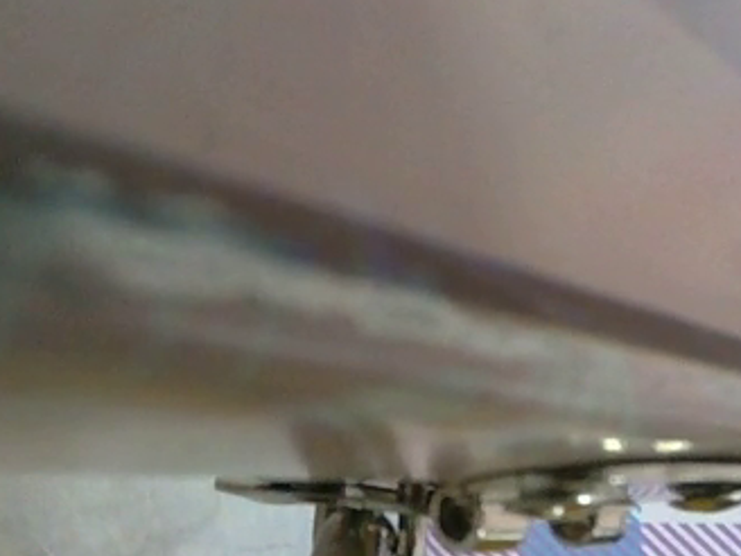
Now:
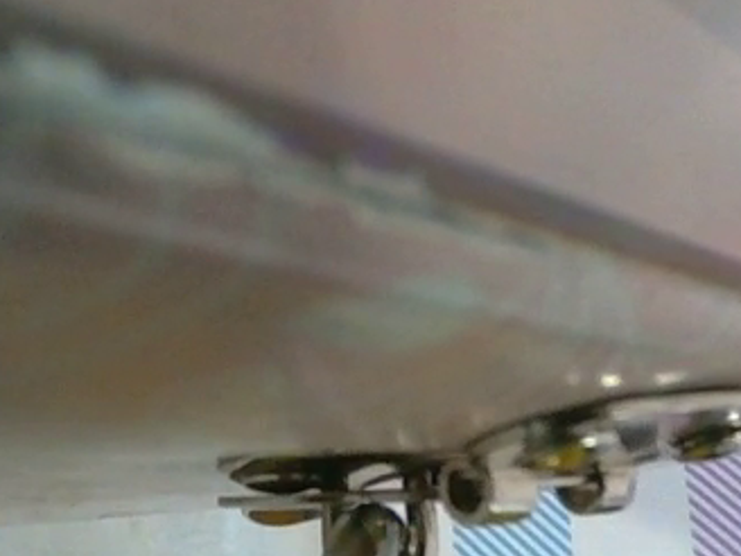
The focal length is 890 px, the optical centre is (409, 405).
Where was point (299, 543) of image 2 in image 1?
hidden
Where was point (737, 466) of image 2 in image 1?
out of view
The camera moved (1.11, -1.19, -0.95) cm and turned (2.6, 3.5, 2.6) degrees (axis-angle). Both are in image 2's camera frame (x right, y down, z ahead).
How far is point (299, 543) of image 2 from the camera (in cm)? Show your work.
In image 1: hidden, so can't triangulate
Depth by eye ≈ 51.9 cm
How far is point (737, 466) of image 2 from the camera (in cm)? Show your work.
In image 1: out of view, so can't triangulate
Depth by eye ≈ 65.8 cm
